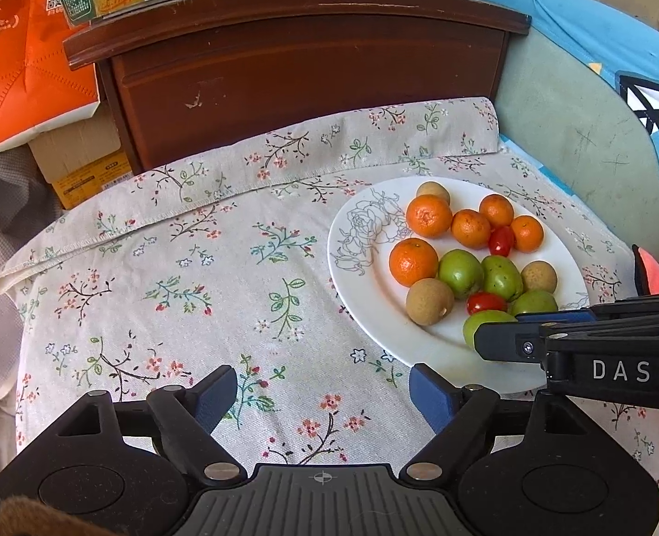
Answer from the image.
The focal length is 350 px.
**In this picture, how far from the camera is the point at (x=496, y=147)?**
37 cm.

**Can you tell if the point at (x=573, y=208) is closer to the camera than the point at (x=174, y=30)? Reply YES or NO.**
NO.

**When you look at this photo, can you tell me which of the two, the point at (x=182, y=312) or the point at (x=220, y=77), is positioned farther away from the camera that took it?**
The point at (x=220, y=77).

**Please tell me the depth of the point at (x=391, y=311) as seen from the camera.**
20 cm.

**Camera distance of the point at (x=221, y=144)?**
30 cm.

